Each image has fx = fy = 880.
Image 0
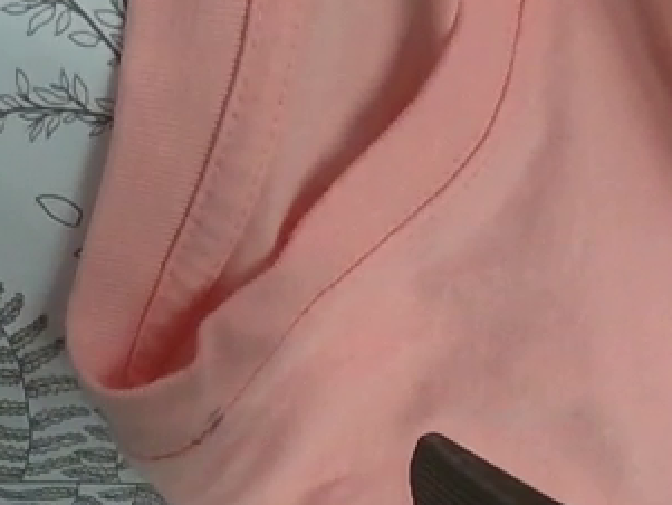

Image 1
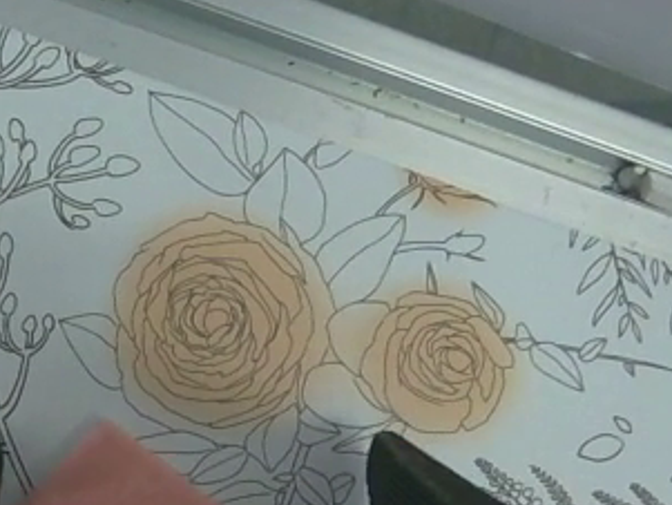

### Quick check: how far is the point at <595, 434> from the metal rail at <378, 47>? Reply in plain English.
Going straight from the point at <595, 434> to the metal rail at <378, 47> covers 3 inches.

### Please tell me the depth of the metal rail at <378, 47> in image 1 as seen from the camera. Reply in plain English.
The depth of the metal rail at <378, 47> in image 1 is 7 inches.

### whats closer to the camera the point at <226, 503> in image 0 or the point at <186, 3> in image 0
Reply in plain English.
Between the point at <186, 3> in image 0 and the point at <226, 503> in image 0, the nearer to the camera turns out to be the point at <186, 3> in image 0.

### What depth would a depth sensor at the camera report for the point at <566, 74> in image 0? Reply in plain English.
The z-distance from the camera to the point at <566, 74> in image 0 is 7 inches.

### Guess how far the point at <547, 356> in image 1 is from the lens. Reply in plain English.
The camera depth at the point at <547, 356> in image 1 is 7 inches.

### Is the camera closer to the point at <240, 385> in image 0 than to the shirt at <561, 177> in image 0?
Yep

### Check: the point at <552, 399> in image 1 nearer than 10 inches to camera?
Yep

